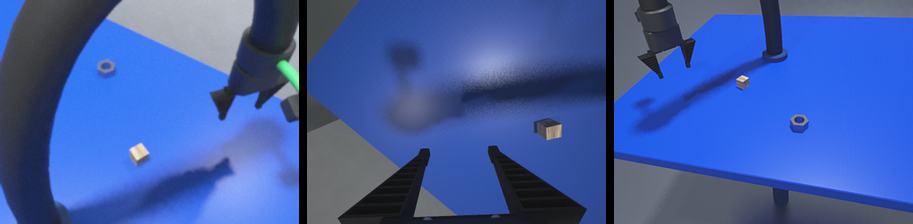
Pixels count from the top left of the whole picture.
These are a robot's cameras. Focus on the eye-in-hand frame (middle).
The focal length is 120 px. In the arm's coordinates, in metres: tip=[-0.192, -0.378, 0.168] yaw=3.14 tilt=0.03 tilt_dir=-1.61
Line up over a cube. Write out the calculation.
Cube: at (549, 128)
Going straight down, the gripper lands at: (457, 115)
Error right in the picture ~ 0.165 m
Error up in the picture ~ -0.025 m
Picture right, in the arm's axes = (cos(yaw), sin(yaw)) = (cos(3.14), sin(3.14)) = (-1.000, 0.002)
Picture up, in the arm's axes = (-sin(yaw), cos(yaw)) = (-0.002, -1.000)
Move = error right * picture right + error up * picture up = 0.165 * (-1.000, 0.002) + (-0.025) * (-0.002, -1.000) = (-0.165, 0.025) m
Target = tip + move = (-0.192, -0.378) + (-0.165, 0.025) = (-0.357, -0.353) m
Distance to move = sqrt((-0.165)**2 + 0.025**2) = 0.167 m
Lined up before moving (within 0.02 m)? 0.167 >= 0.02, so no
